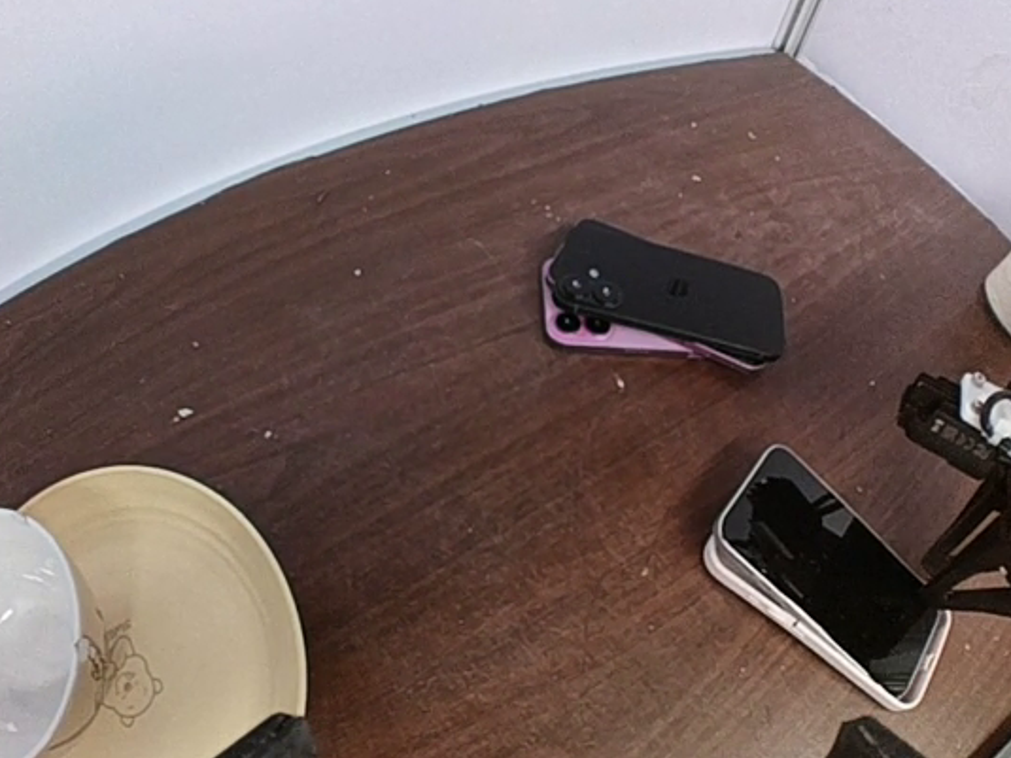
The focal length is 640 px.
[request] Which of these two is further from the camera: the cream plate, the white-rimmed phone @ (790, 547)? Answer in a sentence.
[reply] Of the pair the cream plate and the white-rimmed phone @ (790, 547), the one farther out is the white-rimmed phone.
[request] Could you tell me how long the phone case @ (628, 280) is in the real world? A rough figure will do. Answer in a sentence.
[reply] The real-world length of the phone case @ (628, 280) comes to approximately 15 centimeters.
[request] From the camera, how far is the phone case @ (628, 280)? A rough figure will do. Answer in a sentence.
[reply] In camera coordinates, the phone case @ (628, 280) has a depth of 38 centimeters.
